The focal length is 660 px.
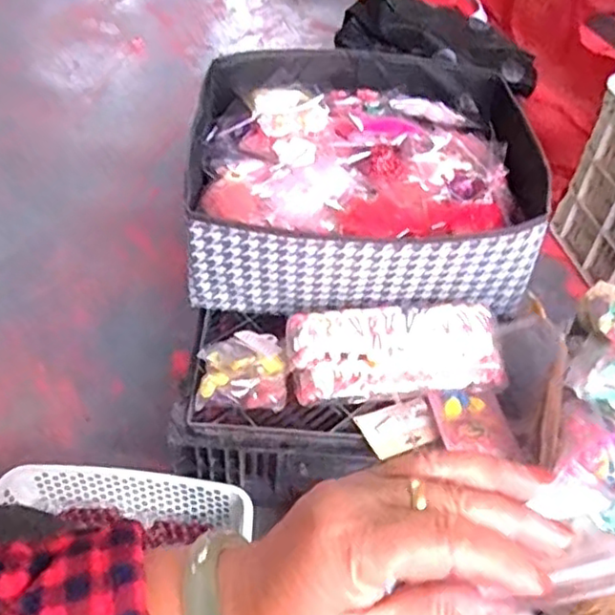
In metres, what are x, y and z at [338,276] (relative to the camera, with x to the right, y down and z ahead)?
(0.034, -0.034, 0.727)

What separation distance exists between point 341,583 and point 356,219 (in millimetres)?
535

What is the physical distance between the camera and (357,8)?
4.751 ft

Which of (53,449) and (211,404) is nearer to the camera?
(211,404)

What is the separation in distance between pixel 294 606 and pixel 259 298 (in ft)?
1.882

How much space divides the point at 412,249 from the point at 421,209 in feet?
0.217

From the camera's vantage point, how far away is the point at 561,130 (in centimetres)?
154.0

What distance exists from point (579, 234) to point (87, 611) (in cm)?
110.9

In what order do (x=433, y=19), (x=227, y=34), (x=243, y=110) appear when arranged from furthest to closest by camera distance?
(x=227, y=34)
(x=433, y=19)
(x=243, y=110)

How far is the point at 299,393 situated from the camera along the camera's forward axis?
2.392 ft

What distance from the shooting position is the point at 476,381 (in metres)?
0.727

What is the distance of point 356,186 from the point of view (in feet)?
2.437

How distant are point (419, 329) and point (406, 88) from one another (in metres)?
0.388

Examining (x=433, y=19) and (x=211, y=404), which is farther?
(x=433, y=19)

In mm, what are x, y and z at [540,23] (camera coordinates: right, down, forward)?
(575, -703, 1630)

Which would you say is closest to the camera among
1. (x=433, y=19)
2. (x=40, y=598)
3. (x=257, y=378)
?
(x=40, y=598)

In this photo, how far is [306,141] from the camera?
2.554 ft

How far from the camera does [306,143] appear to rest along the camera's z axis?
0.778 meters

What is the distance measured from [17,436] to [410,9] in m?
1.144

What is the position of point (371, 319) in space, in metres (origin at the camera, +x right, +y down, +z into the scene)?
(0.070, 0.013, 0.726)

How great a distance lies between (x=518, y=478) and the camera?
25.5 centimetres

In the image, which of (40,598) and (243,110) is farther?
(243,110)

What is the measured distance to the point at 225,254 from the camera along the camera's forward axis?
71.4cm
